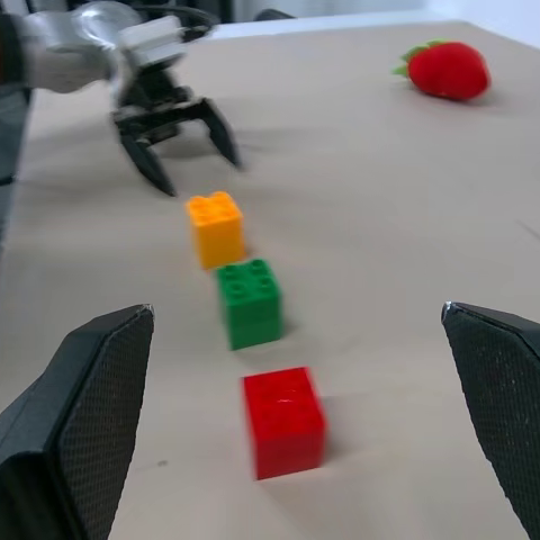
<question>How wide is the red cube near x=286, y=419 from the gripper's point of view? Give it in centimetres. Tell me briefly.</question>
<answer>2.9 cm</answer>
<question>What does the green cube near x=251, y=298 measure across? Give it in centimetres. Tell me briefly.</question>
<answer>Around 3.1 cm across.</answer>
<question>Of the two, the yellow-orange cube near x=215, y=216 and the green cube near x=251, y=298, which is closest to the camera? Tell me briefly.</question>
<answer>The closer one is the green cube.</answer>
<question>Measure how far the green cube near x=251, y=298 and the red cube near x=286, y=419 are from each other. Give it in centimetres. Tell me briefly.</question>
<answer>Approximately 7.1 cm.</answer>
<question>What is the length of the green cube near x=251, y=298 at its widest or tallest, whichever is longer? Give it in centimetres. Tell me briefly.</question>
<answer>Roughly 4.5 cm.</answer>
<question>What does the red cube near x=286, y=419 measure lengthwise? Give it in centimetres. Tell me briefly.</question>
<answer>It's 4.4 cm long.</answer>
